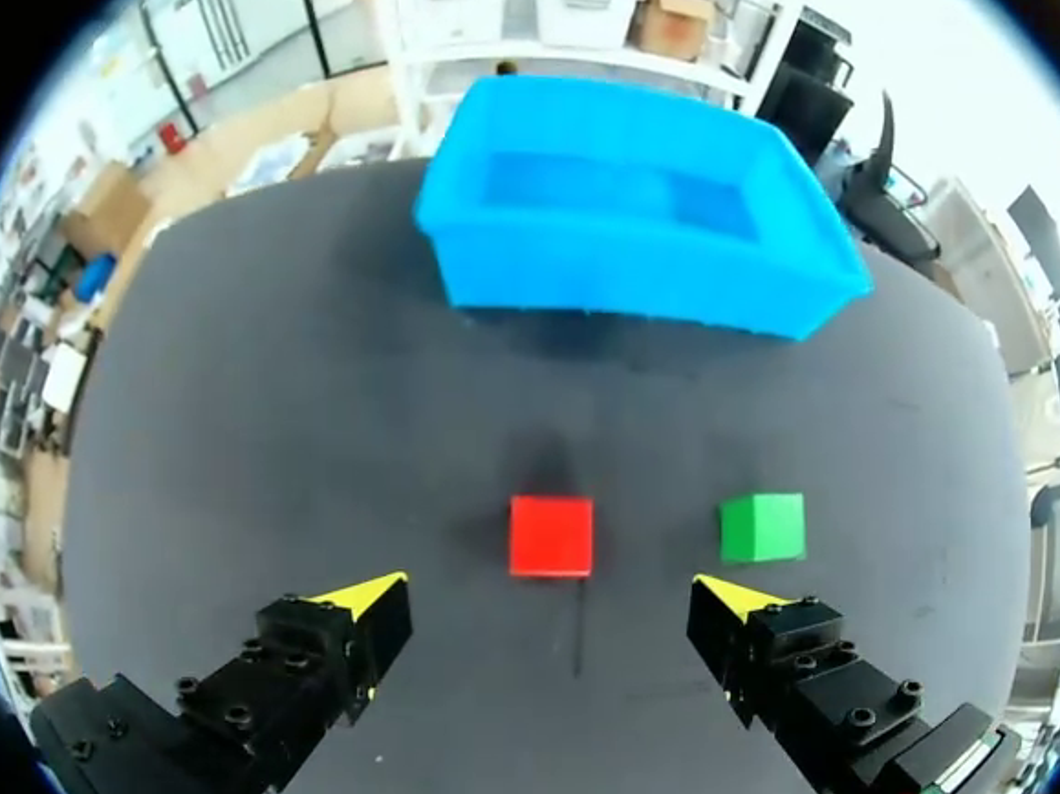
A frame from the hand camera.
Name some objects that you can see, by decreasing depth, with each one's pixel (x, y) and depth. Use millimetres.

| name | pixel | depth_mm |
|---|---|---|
| blue plastic bin | [539, 193] | 224 |
| green cube | [755, 527] | 147 |
| red cube | [550, 536] | 140 |

